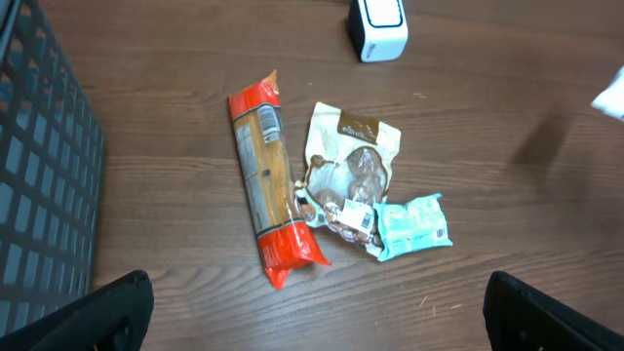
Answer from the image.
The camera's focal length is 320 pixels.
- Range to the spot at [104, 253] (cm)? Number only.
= 39.1
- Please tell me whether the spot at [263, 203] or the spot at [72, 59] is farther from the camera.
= spot at [72, 59]
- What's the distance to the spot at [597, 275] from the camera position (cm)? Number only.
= 51.6
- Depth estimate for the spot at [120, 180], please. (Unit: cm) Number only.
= 43.1
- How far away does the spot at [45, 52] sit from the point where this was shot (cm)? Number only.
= 26.2
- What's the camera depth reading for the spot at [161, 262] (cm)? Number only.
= 40.0
